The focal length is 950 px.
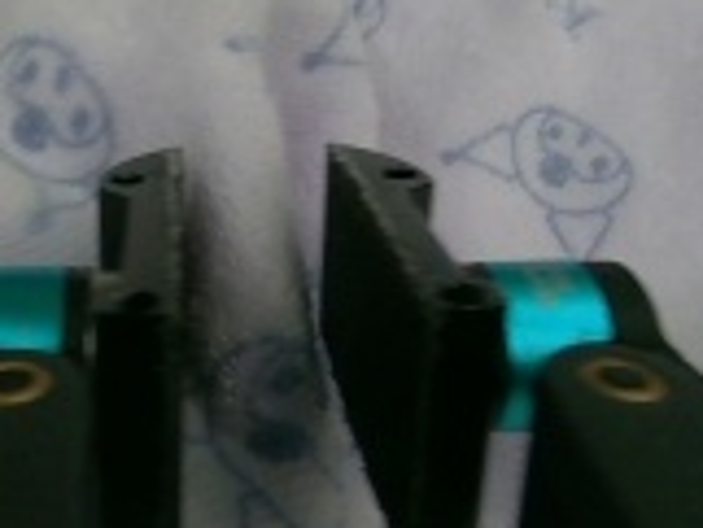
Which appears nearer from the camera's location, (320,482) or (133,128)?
(320,482)

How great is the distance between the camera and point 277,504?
10.3 cm

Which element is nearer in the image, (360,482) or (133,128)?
(360,482)

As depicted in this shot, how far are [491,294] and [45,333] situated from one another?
0.122 ft

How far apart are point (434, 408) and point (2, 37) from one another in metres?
0.109

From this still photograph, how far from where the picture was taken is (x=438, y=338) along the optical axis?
79mm

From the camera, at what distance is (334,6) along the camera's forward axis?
0.506 ft

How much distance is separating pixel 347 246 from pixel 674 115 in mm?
84

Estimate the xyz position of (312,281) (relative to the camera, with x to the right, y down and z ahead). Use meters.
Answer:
(-0.006, 0.002, 0.133)

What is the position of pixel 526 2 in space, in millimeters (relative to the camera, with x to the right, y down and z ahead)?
(30, -46, 172)

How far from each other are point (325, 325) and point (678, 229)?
0.067 metres

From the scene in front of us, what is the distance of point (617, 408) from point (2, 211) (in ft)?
0.304

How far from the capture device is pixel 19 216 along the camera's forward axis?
13.2 centimetres

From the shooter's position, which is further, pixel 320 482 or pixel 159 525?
pixel 320 482

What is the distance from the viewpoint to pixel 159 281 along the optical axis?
0.080 metres

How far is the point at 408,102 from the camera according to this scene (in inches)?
6.37

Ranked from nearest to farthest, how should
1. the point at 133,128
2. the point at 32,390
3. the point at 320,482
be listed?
the point at 32,390 → the point at 320,482 → the point at 133,128

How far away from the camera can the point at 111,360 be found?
76 mm

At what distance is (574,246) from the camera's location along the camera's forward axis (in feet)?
0.497

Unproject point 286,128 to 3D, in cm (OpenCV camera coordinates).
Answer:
(-1.0, -2.0, 14.2)

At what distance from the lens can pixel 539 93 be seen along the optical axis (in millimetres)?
164

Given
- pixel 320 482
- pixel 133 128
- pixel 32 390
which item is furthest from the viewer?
pixel 133 128
